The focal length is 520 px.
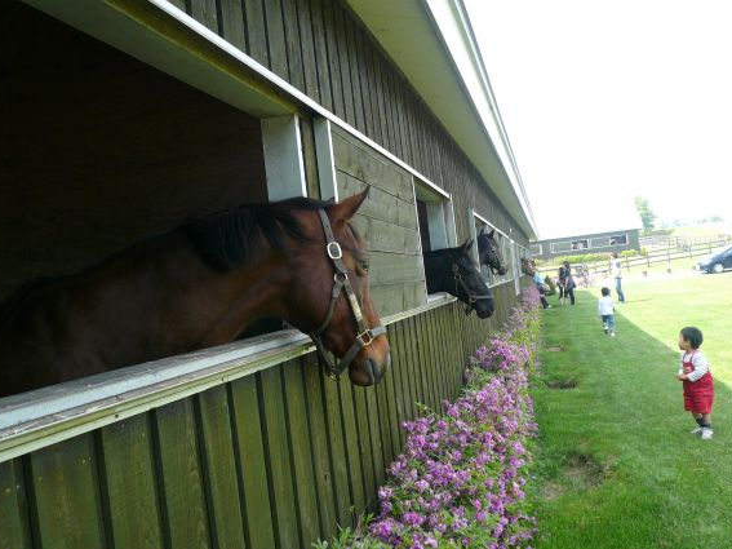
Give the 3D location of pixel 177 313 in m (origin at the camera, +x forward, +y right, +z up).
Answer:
(2.06, -0.74, -0.15)

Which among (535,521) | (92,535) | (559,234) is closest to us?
(92,535)

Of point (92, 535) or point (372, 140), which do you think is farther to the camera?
point (372, 140)

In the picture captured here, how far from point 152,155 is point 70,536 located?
2079 millimetres

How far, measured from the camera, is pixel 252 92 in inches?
85.3

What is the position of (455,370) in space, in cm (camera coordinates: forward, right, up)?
(577, 98, -106)

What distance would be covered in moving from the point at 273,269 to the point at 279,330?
0.54m

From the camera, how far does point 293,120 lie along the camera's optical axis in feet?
8.07

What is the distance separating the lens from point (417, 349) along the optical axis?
4.31 meters

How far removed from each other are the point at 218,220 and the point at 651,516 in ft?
11.9

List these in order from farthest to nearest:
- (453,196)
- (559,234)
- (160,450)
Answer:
1. (559,234)
2. (453,196)
3. (160,450)

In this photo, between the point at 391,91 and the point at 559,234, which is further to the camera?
the point at 559,234

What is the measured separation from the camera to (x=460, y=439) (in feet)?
12.7

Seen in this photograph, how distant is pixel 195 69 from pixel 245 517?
161 cm

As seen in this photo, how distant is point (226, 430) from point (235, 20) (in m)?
1.54

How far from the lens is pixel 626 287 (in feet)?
88.8

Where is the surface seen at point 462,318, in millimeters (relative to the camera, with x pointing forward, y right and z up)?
(6570, 1219, -552)

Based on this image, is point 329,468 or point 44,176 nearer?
point 329,468

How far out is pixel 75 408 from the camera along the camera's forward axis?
1238 millimetres

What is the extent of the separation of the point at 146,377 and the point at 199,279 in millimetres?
686

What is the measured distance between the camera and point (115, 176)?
2.92 m

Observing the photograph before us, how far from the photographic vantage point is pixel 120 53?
2.82 m

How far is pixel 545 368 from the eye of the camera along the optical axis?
8818mm
